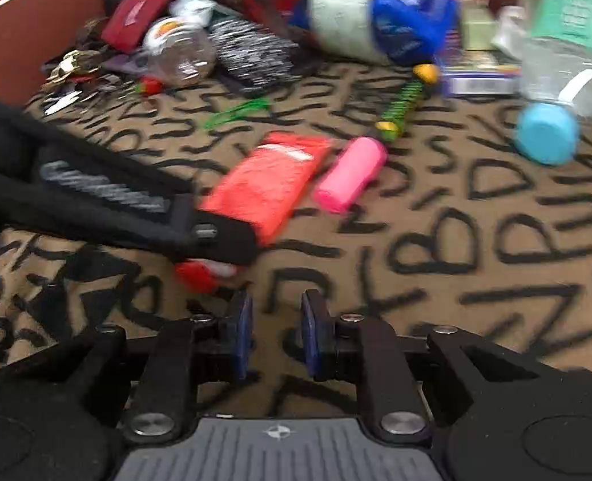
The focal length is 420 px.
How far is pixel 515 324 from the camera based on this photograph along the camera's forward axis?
15.2 cm

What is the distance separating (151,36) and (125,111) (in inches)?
2.51

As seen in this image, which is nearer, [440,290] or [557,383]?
[557,383]

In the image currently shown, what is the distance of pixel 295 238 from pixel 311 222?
0.012 metres

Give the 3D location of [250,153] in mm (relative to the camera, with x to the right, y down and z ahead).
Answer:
(-25, -49, 237)

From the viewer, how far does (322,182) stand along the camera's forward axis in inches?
8.13

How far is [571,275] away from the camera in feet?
0.524

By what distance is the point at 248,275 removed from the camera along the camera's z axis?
7.31 inches

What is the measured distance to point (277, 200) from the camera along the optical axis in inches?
8.11

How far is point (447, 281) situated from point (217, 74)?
23.1 centimetres

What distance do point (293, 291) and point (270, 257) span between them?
0.070 ft

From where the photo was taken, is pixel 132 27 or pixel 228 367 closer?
pixel 228 367

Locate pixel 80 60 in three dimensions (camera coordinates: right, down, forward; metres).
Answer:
(-0.169, -0.138, 0.282)

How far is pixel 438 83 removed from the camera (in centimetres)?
26.0

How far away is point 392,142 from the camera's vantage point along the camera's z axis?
231 millimetres

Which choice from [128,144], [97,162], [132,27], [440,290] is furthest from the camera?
[132,27]

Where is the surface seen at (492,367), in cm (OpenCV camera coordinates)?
(4.0, 2.7, 7.8)

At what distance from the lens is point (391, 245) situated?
188 millimetres

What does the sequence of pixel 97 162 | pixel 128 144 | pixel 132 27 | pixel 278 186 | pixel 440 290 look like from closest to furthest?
pixel 97 162, pixel 440 290, pixel 278 186, pixel 128 144, pixel 132 27

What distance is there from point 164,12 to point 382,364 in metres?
0.358

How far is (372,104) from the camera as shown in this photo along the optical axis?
0.260 metres

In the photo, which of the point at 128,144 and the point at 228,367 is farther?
the point at 128,144

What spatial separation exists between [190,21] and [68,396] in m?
0.305
